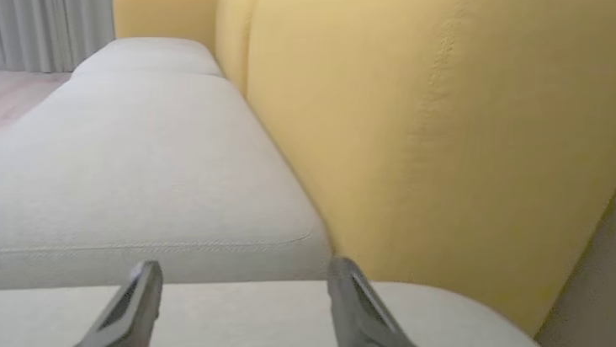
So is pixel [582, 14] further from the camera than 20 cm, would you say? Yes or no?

yes

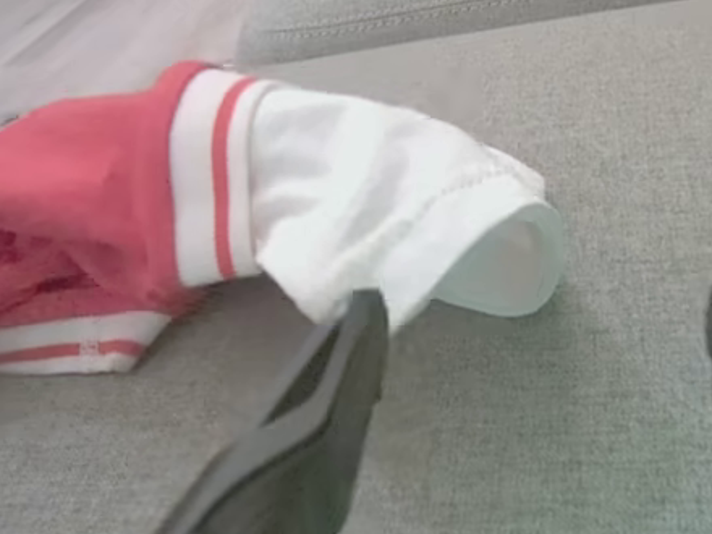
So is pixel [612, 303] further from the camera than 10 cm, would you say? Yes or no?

yes

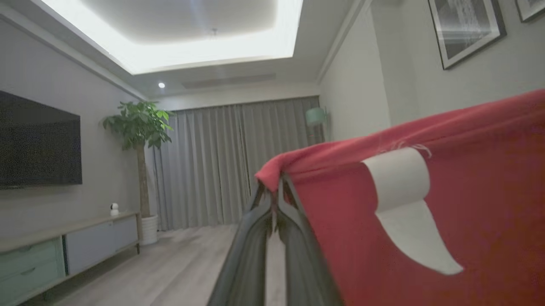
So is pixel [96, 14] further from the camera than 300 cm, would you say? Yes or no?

no

